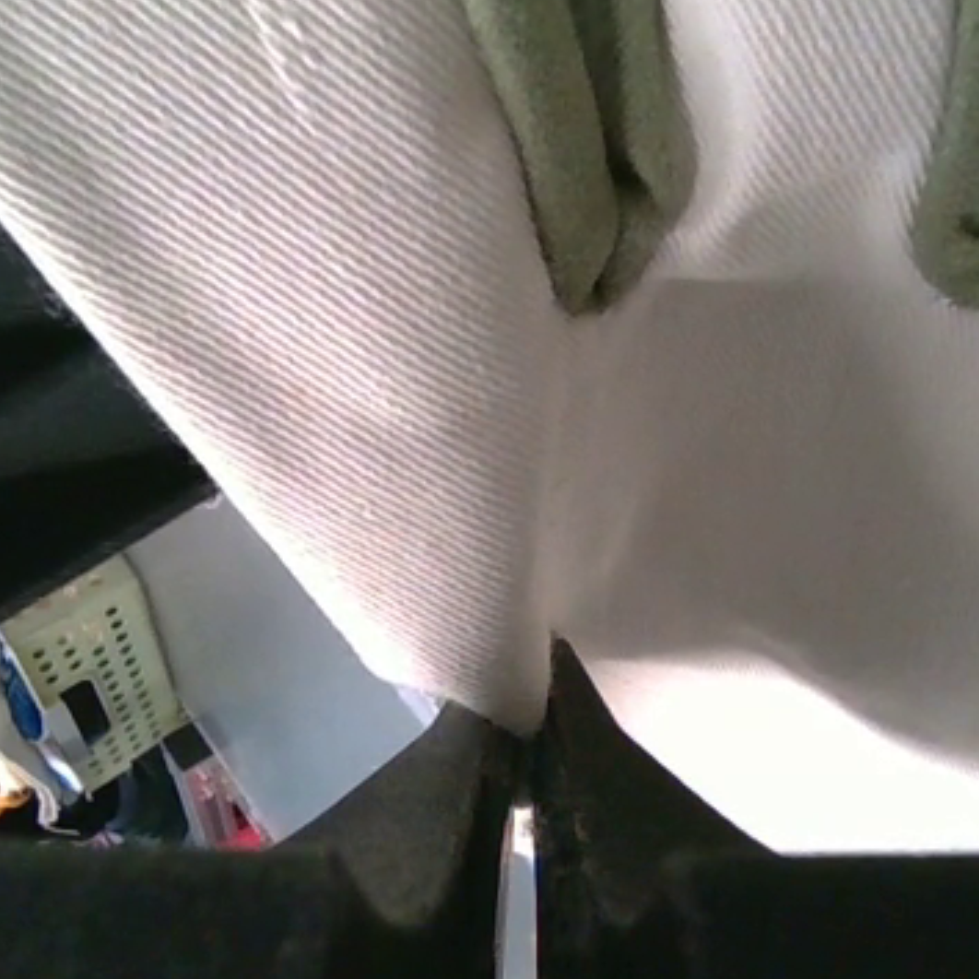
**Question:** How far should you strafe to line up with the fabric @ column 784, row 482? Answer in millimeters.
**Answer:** right: 30

